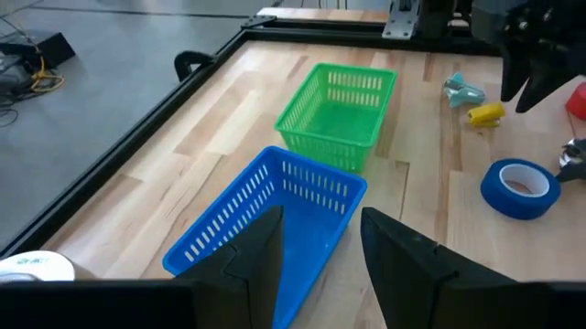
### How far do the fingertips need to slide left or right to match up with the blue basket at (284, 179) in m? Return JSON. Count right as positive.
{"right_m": -0.02}

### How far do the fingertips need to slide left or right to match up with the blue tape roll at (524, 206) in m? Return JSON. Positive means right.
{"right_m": 0.20}

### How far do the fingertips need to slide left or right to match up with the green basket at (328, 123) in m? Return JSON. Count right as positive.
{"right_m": 0.03}

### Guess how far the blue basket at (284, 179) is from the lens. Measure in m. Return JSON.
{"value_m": 0.33}

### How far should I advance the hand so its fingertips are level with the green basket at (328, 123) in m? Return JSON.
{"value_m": 0.31}

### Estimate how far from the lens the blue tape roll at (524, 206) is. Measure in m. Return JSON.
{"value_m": 0.28}

